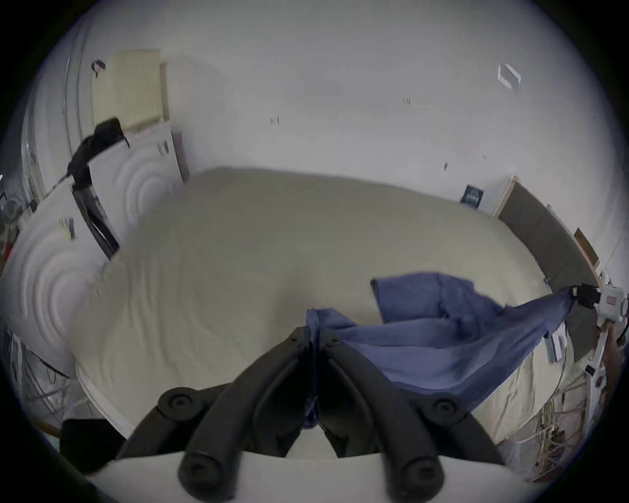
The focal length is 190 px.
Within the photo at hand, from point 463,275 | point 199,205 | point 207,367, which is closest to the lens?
point 207,367

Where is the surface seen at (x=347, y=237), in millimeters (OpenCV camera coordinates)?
(98, -43, 549)

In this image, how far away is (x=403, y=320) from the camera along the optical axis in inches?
14.04

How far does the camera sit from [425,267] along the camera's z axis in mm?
485

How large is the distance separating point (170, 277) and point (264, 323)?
29.3 centimetres

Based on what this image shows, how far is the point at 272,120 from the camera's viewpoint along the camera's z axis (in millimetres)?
782

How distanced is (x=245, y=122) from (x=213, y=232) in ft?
2.245

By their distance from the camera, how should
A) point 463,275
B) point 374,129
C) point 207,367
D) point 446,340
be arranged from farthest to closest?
point 374,129 → point 463,275 → point 446,340 → point 207,367

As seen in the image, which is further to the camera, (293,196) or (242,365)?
(293,196)

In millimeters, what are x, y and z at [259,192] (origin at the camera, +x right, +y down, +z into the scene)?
(-227, -246, 721)

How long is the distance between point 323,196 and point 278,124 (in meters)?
0.489

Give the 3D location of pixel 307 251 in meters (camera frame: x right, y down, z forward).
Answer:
(-0.019, -0.001, 0.494)

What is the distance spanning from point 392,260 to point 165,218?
2.682 ft

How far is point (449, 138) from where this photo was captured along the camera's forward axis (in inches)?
28.10

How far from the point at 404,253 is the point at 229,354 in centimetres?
52.6

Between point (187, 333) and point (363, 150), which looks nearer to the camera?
point (187, 333)

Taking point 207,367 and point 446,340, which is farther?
point 446,340

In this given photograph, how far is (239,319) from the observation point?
34.6 cm

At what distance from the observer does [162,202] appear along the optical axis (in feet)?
2.125

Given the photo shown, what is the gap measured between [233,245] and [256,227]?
0.099 meters

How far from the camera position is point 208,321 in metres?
0.332

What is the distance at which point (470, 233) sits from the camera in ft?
2.157

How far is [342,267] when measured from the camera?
0.464m
